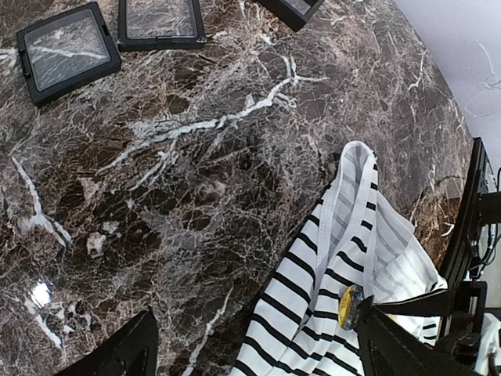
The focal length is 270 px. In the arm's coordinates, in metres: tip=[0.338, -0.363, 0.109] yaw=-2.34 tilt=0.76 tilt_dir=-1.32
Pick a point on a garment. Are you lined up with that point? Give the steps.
Garment: pixel (354, 240)
Where the gripper would land if lowered straight down: (195, 290)
Gap right in the picture ≈ 0.129 m
Gap up in the picture ≈ 0.031 m
Picture right, in the arm's axes = (cos(yaw), sin(yaw)) = (cos(-2.34), sin(-2.34)) = (-0.696, -0.718)
Picture up, in the arm's axes = (-sin(yaw), cos(yaw)) = (0.718, -0.696)
Move = gap right × picture right + gap up × picture up = 0.129 × (-0.696, -0.718) + 0.031 × (0.718, -0.696) = (-0.068, -0.114) m
Target = tip + move = (0.338, -0.363) + (-0.068, -0.114) = (0.270, -0.477) m
Length of the move = √((-0.068)² + (-0.114)²) = 0.133 m
Lined up (within 0.02 m)? 0.133 ≥ 0.02, so no
